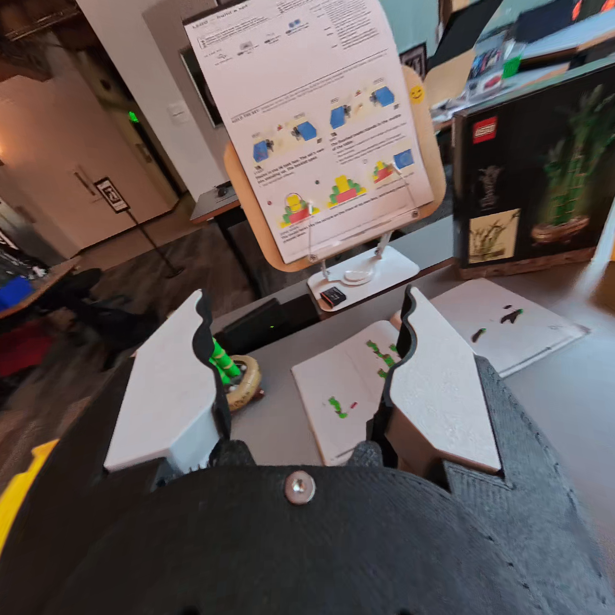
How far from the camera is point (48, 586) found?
0.042 metres

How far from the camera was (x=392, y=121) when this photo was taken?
0.414 metres

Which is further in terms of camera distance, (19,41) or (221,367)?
(19,41)

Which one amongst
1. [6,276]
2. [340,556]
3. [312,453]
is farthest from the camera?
[6,276]

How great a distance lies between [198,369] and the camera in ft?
0.266

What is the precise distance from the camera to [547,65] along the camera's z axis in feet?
5.582

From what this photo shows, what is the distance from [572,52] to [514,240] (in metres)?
2.131

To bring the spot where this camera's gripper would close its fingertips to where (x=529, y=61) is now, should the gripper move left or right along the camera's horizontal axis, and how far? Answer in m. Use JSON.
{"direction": "right", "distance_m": 1.514}

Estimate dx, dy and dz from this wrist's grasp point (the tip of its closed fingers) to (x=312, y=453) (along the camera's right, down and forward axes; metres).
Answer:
(0.007, 0.208, 0.190)

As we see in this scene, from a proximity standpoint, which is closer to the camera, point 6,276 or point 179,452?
point 179,452

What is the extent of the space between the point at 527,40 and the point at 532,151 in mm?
3360

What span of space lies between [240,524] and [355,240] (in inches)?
17.16

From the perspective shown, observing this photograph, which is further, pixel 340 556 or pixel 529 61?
pixel 529 61

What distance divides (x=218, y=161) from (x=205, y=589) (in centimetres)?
472.8

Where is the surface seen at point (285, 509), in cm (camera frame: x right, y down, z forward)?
(-0.4, 3.7, 4.7)

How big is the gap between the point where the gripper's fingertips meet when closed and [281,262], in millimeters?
318

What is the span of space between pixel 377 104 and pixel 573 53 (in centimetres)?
226.1

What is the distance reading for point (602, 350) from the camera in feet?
1.040

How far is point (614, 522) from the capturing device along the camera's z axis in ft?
0.715

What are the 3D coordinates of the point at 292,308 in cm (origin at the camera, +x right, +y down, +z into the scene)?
(-3.4, 0.2, 59.8)

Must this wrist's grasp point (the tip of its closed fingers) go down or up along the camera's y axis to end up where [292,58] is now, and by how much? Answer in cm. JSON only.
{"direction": "up", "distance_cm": 35.9}

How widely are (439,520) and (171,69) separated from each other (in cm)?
477.5

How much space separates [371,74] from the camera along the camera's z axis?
39.4 centimetres

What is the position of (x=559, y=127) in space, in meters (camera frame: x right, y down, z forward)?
(0.317, -0.226, 0.324)

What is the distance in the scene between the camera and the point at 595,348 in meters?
0.322

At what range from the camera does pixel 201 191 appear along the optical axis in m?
4.136

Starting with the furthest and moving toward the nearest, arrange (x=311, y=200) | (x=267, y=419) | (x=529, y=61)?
(x=529, y=61) → (x=311, y=200) → (x=267, y=419)
